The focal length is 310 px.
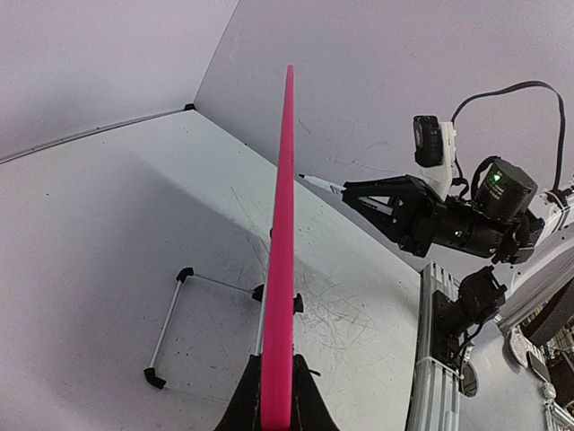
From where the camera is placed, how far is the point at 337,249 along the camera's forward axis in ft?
1.911

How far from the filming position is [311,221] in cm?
61.2

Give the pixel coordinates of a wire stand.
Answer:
(167, 324)

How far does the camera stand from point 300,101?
0.665 m

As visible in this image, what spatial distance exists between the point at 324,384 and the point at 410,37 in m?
0.636

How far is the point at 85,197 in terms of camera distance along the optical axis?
1.255 ft

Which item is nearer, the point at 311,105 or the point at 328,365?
the point at 328,365

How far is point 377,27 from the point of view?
53.5 centimetres

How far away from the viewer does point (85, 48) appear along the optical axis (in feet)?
1.266

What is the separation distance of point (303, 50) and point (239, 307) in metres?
0.545

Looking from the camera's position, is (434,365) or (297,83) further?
(297,83)

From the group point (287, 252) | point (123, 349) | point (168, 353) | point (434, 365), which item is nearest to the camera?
point (287, 252)

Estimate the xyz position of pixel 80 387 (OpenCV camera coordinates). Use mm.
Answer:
(-190, 169, 214)

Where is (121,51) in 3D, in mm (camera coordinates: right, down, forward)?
(-290, -291, 459)

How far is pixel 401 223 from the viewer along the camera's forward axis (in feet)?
1.024

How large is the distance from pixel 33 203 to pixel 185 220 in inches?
9.14

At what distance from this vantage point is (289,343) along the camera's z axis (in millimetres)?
68

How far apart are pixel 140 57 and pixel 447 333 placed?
80.7 cm
